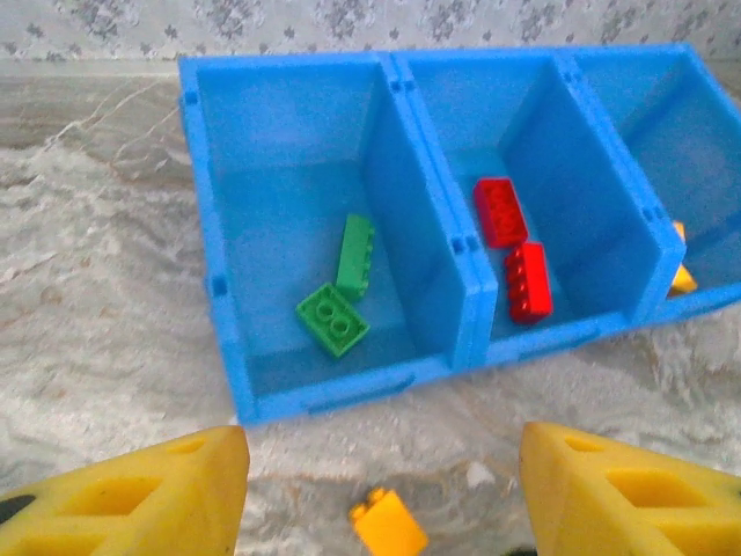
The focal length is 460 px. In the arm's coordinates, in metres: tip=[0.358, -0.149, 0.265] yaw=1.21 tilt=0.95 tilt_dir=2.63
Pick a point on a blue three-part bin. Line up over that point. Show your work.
Blue three-part bin: at (616, 141)
Where the gripper would land: (310, 498)
Gap right in the image ≈ 0.210 m
Gap up in the image ≈ 0.243 m
Image right, in the arm's axes = (cos(yaw), sin(yaw)) = (cos(1.21), sin(1.21)) = (0.353, 0.936)
Image up, in the arm's axes = (-sin(yaw), cos(yaw)) = (-0.936, 0.353)
Move = gap right * image right + gap up * image up = 0.210 * (0.353, 0.936) + 0.243 * (-0.936, 0.353) = (-0.153, 0.282) m
New position = tip + move = (0.358, -0.149) + (-0.153, 0.282) = (0.205, 0.133) m
Length of the move = sqrt((-0.153)^2 + 0.282^2) = 0.321 m
Already lined up (within 0.02 m)? 0.321 >= 0.02, so no
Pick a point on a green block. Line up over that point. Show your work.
Green block: at (325, 312)
Where the gripper would land: (310, 498)
Gap right in the image ≈ 0.002 m
Gap up in the image ≈ 0.129 m
Image right, in the arm's axes = (cos(yaw), sin(yaw)) = (cos(1.21), sin(1.21)) = (0.353, 0.936)
Image up, in the arm's axes = (-sin(yaw), cos(yaw)) = (-0.936, 0.353)
Move = gap right * image right + gap up * image up = 0.002 * (0.353, 0.936) + 0.129 * (-0.936, 0.353) = (-0.120, 0.047) m
New position = tip + move = (0.358, -0.149) + (-0.120, 0.047) = (0.238, -0.102) m
Length of the move = sqrt((-0.120)^2 + 0.047^2) = 0.129 m
Already lined up (within 0.02 m)? 0.129 >= 0.02, so no
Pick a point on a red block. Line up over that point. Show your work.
Red block: at (498, 205)
Where the gripper would land: (310, 498)
Gap right in the image ≈ 0.152 m
Gap up in the image ≈ 0.240 m
Image right, in the arm's axes = (cos(yaw), sin(yaw)) = (cos(1.21), sin(1.21)) = (0.353, 0.936)
Image up, in the arm's axes = (-sin(yaw), cos(yaw)) = (-0.936, 0.353)
Move = gap right * image right + gap up * image up = 0.152 * (0.353, 0.936) + 0.240 * (-0.936, 0.353) = (-0.171, 0.227) m
New position = tip + move = (0.358, -0.149) + (-0.171, 0.227) = (0.187, 0.078) m
Length of the move = sqrt((-0.171)^2 + 0.227^2) = 0.284 m
Already lined up (within 0.02 m)? 0.284 >= 0.02, so no
